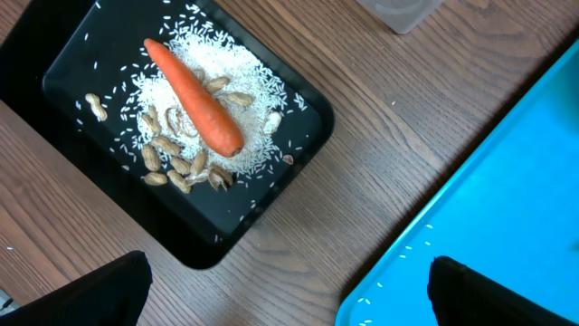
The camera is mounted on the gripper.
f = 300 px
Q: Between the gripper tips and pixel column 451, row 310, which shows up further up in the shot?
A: The gripper tips.
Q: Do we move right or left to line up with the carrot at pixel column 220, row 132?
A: Left.
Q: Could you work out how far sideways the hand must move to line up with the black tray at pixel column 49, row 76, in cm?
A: Left: 24 centimeters.
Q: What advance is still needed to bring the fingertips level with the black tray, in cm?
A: About 23 centimeters.
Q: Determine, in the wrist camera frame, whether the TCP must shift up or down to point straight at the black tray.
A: Up.
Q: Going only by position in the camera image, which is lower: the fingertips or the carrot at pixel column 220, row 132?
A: The fingertips.
